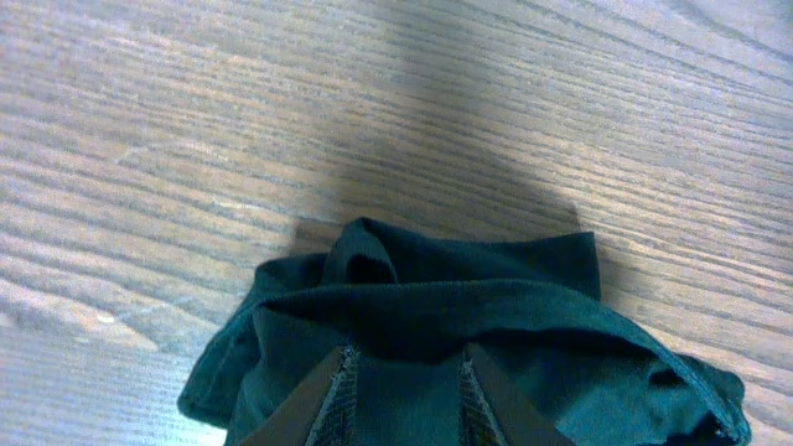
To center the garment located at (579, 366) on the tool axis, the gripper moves 6 centimeters right and 3 centimeters down.
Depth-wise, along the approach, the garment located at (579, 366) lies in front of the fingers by 3 centimeters.
